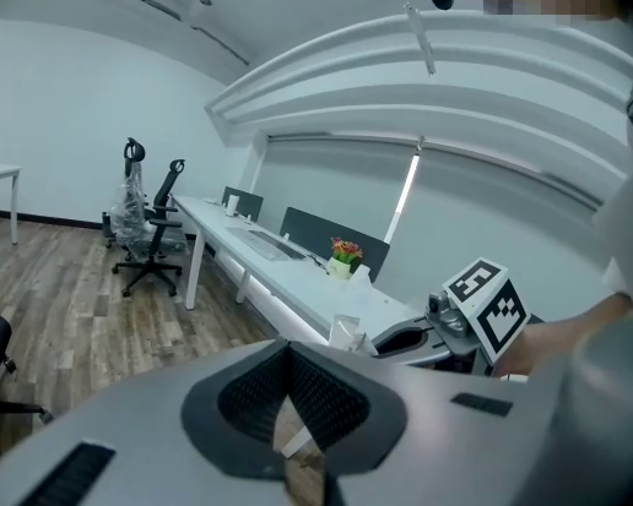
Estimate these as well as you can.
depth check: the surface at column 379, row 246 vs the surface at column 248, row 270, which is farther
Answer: The surface at column 379, row 246.
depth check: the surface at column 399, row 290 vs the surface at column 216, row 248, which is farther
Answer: The surface at column 216, row 248.
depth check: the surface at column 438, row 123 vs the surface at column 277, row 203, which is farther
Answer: The surface at column 277, row 203.
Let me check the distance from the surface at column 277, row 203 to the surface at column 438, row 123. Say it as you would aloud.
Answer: One hundred fifty-seven centimetres.
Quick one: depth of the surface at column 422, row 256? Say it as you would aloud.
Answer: One hundred thirteen centimetres.
